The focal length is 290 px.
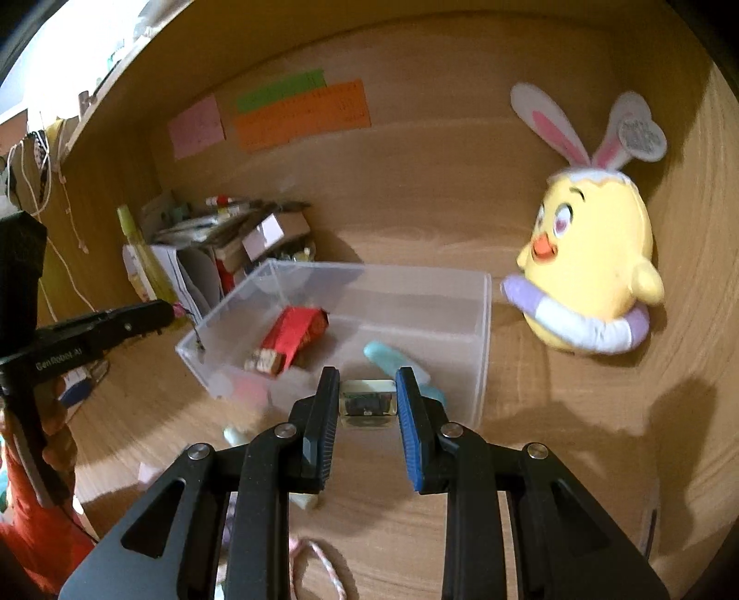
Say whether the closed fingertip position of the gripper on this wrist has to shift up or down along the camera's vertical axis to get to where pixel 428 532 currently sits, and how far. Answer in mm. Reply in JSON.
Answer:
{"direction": "down", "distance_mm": 117}

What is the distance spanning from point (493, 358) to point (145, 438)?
39.3 centimetres

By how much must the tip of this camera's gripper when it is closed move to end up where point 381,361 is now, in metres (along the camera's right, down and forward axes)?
(0.015, 0.015, 0.135)

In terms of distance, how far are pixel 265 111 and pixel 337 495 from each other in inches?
18.08

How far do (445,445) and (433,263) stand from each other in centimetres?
33.7

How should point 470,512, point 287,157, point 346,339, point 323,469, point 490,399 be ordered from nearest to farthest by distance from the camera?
1. point 470,512
2. point 323,469
3. point 490,399
4. point 346,339
5. point 287,157

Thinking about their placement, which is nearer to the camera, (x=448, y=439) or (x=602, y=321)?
(x=448, y=439)

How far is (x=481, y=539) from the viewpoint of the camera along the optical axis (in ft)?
0.125

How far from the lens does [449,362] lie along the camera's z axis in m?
0.268

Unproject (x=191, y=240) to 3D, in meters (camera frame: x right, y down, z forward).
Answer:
(-0.230, -0.088, 0.322)

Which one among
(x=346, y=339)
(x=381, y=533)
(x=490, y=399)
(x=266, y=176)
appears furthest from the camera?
(x=266, y=176)

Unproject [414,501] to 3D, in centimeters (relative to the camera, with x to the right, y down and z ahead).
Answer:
(3.6, 13.9, 16.6)

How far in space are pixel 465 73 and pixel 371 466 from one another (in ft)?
1.303

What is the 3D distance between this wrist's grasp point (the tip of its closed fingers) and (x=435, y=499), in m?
0.118

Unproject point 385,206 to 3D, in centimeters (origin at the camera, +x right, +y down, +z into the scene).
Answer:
(2.8, -13.3, 36.1)

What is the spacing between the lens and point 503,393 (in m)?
0.225

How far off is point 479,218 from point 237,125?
380 millimetres

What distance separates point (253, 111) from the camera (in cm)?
32.2

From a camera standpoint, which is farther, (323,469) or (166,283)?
(166,283)

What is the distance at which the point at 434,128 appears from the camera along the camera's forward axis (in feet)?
0.910

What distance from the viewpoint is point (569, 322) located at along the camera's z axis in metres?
0.175

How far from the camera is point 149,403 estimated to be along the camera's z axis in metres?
0.272

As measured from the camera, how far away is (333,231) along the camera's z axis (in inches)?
16.13

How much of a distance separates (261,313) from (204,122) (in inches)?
13.71

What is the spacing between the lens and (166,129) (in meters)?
0.368

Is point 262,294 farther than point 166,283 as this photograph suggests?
No

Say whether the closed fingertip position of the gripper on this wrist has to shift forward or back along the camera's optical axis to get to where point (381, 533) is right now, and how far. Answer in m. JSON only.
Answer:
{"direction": "forward", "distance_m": 0.021}
